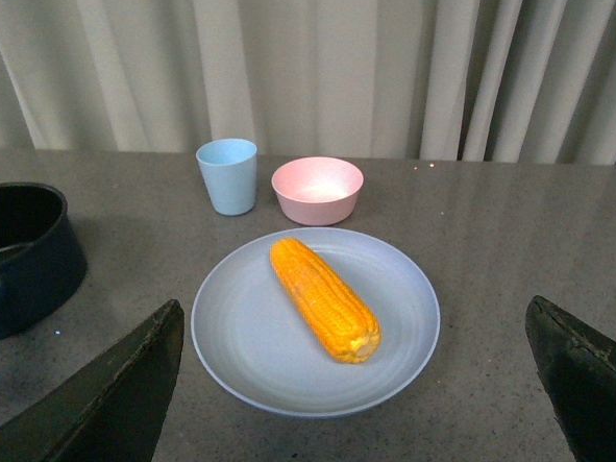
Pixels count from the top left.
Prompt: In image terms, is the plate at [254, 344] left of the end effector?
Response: yes

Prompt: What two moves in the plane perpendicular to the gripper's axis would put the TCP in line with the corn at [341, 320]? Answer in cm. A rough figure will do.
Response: right by 1 cm; down by 17 cm

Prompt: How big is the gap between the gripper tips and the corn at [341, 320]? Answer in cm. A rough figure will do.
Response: 25 cm

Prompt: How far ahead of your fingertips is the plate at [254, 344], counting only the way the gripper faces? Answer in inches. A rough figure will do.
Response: 7 in

